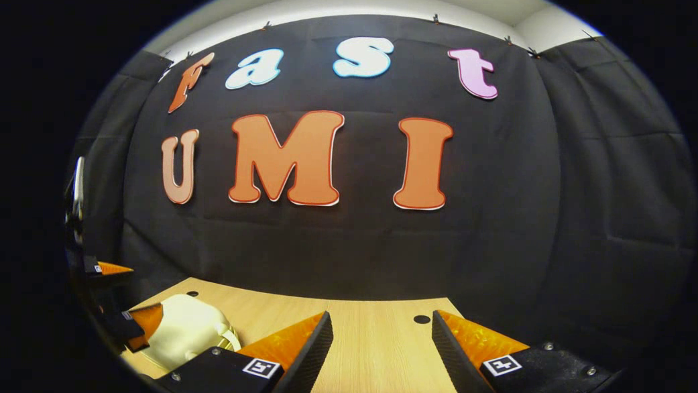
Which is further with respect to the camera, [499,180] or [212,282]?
[212,282]

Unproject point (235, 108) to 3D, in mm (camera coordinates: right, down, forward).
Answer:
(-382, -339, 589)

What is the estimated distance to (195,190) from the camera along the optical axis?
2.100 feet

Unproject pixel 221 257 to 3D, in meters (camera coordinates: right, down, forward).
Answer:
(-0.492, 0.242, 0.684)

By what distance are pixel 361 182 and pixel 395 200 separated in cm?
11.8

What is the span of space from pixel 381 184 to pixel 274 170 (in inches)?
12.53

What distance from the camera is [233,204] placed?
2.113 ft

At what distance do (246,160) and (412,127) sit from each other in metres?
0.509

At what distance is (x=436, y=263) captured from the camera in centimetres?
65.2

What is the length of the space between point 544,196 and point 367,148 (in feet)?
1.978

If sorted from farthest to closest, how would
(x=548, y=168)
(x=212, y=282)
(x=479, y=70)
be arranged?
(x=212, y=282)
(x=479, y=70)
(x=548, y=168)

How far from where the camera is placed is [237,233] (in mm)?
661

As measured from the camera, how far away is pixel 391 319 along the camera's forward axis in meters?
0.531

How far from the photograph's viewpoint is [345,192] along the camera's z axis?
623 mm

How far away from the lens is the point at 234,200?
2.094 feet

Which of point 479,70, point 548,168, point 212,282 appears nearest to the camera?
point 548,168

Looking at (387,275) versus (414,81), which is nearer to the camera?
(414,81)

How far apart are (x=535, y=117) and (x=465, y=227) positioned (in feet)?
1.799

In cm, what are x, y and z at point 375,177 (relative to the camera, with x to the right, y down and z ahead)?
(7.5, -6.3, 61.3)

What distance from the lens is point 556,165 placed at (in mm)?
453

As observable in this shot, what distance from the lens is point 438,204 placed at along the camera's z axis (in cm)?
61.9

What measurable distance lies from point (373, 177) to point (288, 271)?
1.476 ft
